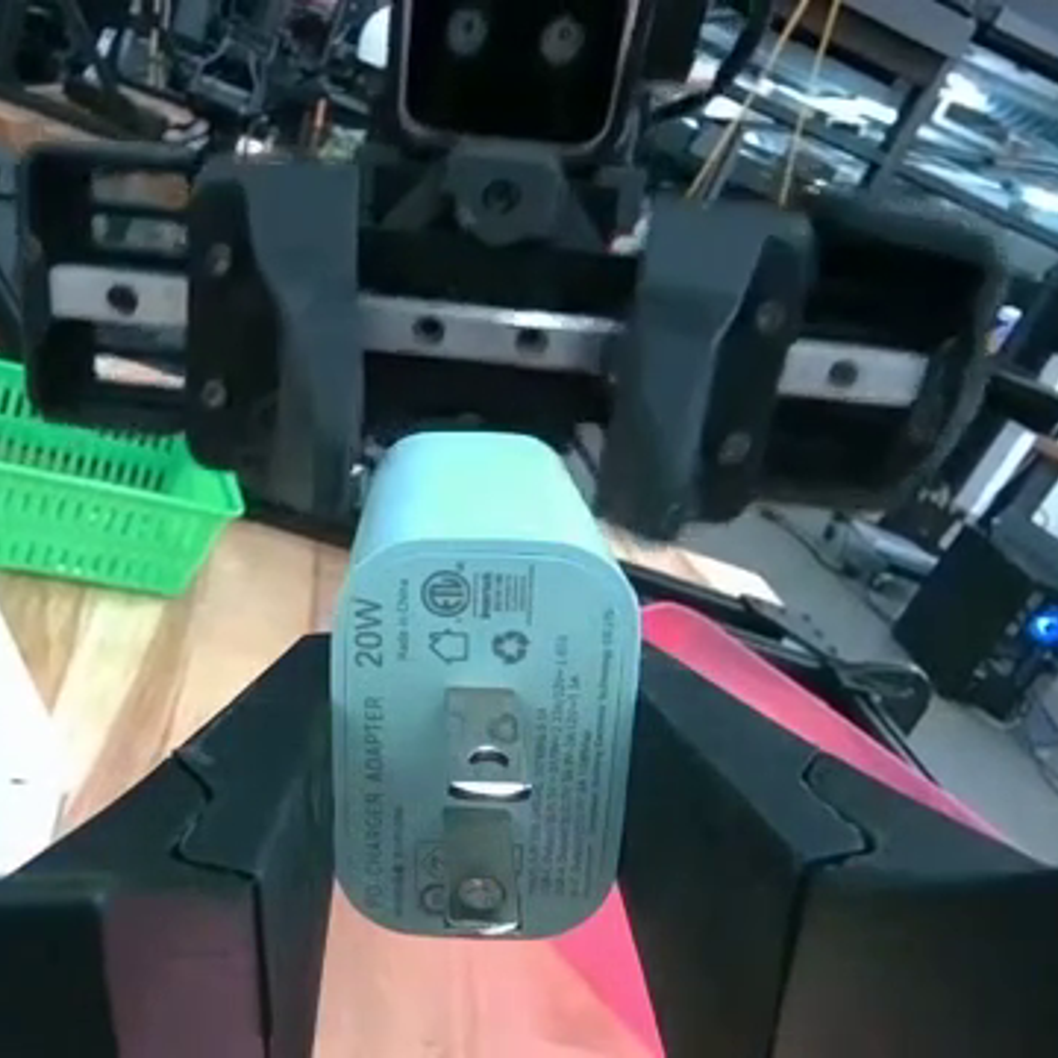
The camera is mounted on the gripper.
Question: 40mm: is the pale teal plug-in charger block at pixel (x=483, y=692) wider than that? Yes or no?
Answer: No

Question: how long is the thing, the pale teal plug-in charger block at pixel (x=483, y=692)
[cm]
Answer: 5.5cm

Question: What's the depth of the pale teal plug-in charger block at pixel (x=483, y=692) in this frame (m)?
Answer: 0.089m

